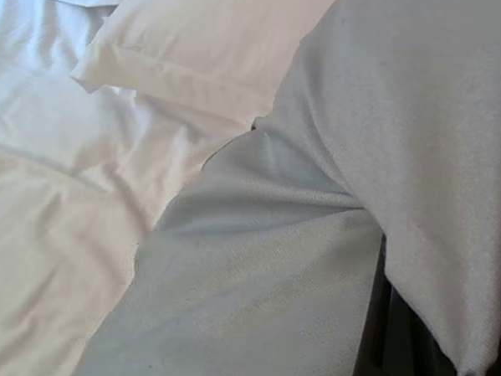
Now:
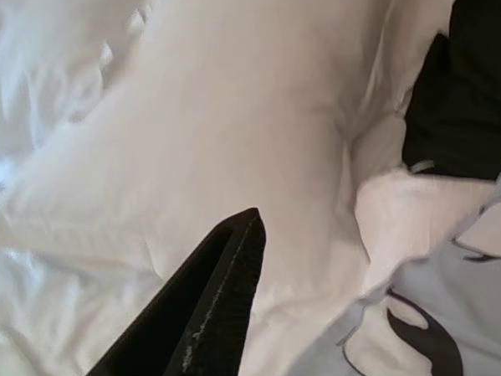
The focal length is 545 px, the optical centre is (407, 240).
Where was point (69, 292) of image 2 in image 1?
[175, 144]
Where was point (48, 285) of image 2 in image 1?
[153, 132]
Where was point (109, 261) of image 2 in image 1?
[223, 117]
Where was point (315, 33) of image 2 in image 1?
out of view
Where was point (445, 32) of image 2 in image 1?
out of view
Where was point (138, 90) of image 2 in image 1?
out of view
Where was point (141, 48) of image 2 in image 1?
out of view
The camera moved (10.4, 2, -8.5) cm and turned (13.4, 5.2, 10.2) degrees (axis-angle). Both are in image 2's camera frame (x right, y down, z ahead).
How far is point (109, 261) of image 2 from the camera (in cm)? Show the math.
Match in image 1: (223, 117)
Lens distortion: small
Corrected for the turn = (223, 117) rotated by (-13.4, -5.2, -10.2) degrees = (162, 283)
Shift in x = 162 - 109 = 53 px
Pixels from centre = 162 - 407 = -245 px
Depth = (focal length · move right - pixels from centre · move ahead) / shift = (545 · 10.4 - (-245) · (-8.5)) / 53 = (5668 - 2082.5) / 53 = 3585.5 / 53 = 67.7 cm
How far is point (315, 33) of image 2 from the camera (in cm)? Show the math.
Match in image 1: out of view, so can't triangulate
Estimated depth ≈ 73.1 cm
